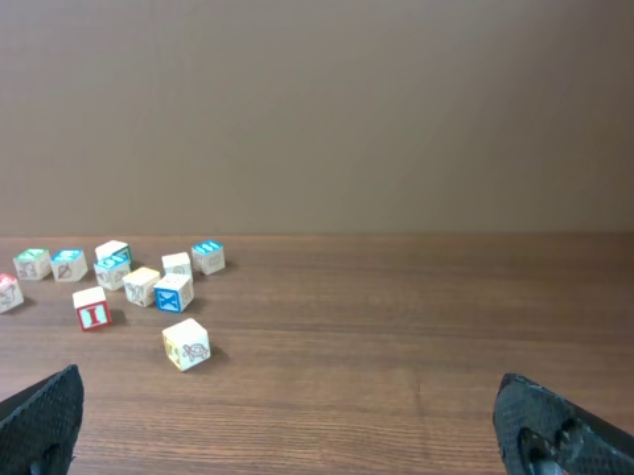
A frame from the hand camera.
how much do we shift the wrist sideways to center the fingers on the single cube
left by 9.2 centimeters
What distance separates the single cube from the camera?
36.9 centimeters
